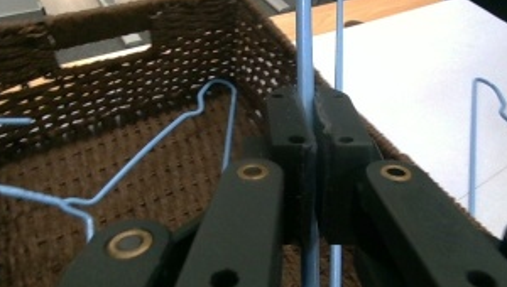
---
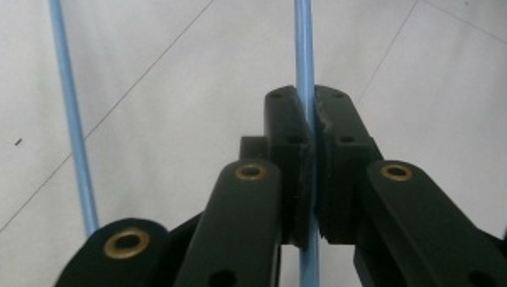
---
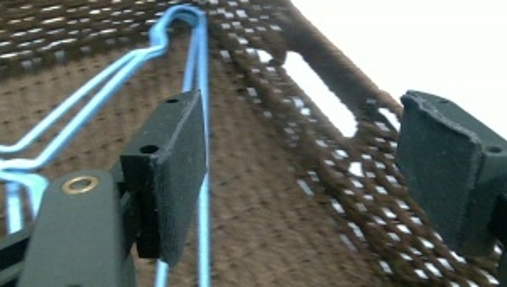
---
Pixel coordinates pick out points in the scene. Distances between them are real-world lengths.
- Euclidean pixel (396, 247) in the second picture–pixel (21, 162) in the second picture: 15 centimetres
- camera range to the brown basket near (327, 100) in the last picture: 24 centimetres
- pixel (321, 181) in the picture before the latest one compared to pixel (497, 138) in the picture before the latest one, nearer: pixel (321, 181) in the picture before the latest one
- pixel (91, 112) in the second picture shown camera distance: 17 centimetres
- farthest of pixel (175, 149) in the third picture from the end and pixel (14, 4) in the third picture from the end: pixel (14, 4) in the third picture from the end
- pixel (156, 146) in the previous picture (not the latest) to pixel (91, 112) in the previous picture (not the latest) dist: 3 centimetres
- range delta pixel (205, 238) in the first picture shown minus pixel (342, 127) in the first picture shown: -3 centimetres
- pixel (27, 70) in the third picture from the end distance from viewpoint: 31 centimetres
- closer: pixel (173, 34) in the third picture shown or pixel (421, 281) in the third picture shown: pixel (421, 281) in the third picture shown
